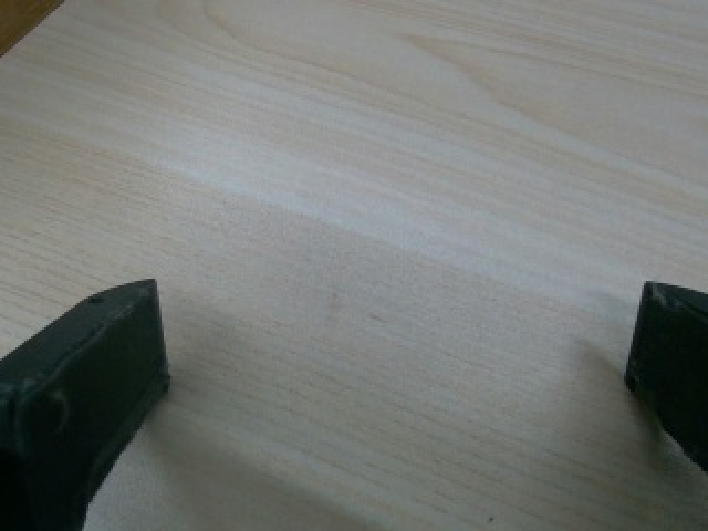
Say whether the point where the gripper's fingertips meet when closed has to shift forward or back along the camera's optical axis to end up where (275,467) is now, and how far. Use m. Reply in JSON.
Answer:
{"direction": "back", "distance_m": 0.024}

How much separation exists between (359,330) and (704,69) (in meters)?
0.12

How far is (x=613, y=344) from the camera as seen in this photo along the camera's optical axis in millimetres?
99

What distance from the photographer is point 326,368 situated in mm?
97

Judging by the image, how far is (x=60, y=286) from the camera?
10.6cm

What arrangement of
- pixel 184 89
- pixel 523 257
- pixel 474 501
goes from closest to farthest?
pixel 474 501, pixel 523 257, pixel 184 89

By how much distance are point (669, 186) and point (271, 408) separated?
107mm

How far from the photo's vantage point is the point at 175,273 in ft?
0.35

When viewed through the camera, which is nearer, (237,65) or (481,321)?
(481,321)

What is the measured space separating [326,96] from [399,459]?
94 mm

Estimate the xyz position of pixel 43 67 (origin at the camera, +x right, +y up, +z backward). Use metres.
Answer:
(-0.090, 0.058, -0.138)

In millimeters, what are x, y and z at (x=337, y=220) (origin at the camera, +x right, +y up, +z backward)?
(-4, 11, -113)

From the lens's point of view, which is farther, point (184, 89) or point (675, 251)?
point (184, 89)

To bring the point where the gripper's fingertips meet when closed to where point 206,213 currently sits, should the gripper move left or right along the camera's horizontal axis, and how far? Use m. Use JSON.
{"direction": "left", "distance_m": 0.044}

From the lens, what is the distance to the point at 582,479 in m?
0.09

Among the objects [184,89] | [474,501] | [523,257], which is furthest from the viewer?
[184,89]

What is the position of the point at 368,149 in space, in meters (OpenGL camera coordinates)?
(0.004, 0.030, -0.123)

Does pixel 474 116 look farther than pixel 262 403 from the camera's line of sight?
Yes

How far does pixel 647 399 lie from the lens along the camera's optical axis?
0.284 ft

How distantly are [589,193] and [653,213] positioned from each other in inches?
0.60

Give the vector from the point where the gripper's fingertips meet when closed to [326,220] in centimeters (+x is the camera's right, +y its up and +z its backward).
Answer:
(-1.5, 1.7, -0.1)

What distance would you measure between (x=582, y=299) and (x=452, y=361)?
3.3 centimetres

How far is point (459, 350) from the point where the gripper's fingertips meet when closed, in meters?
0.02

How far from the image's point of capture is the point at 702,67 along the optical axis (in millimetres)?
135

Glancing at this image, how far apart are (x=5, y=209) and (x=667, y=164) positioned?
0.536ft

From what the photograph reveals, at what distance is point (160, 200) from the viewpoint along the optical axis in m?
0.12

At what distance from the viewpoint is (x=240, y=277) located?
0.350ft
